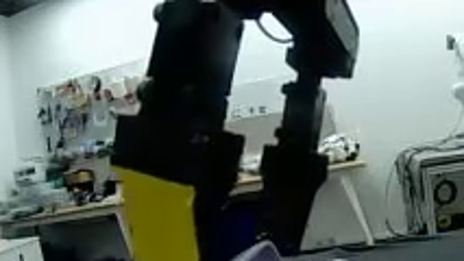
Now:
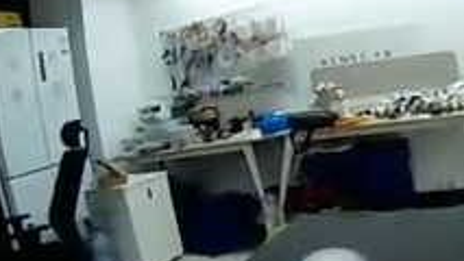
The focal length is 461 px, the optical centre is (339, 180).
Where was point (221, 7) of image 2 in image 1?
[96, 64]
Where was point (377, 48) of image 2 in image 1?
[252, 104]
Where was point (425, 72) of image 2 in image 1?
hidden
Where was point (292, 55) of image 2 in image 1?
hidden
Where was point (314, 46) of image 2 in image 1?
hidden
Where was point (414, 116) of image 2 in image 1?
hidden
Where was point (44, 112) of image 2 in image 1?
out of view
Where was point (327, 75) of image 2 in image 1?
hidden
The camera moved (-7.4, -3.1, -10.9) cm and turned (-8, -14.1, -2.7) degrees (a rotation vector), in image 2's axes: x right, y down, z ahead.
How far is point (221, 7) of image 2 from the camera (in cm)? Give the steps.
Same point in image 1: (96, 64)
Lens distortion: too large to triangulate
Estimated depth ~ 345.7 cm
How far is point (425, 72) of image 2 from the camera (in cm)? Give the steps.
Same point in image 1: hidden, so can't triangulate
Estimated depth ~ 305.3 cm
